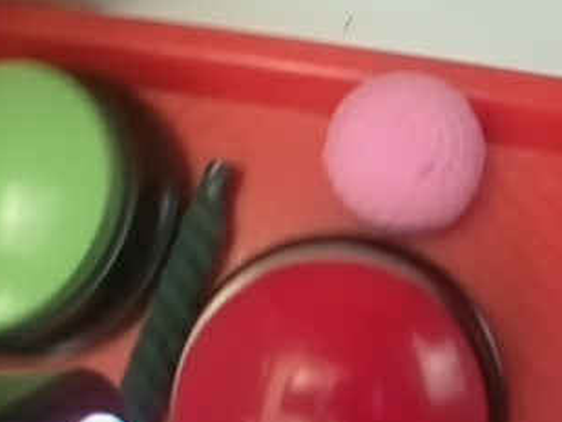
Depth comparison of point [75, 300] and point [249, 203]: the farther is point [249, 203].
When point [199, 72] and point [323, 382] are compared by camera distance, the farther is point [199, 72].
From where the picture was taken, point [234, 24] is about 20.4 centimeters away.
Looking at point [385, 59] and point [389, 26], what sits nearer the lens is point [385, 59].
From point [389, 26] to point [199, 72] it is 6.2 centimeters.
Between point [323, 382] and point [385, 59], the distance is 8.9 centimeters.
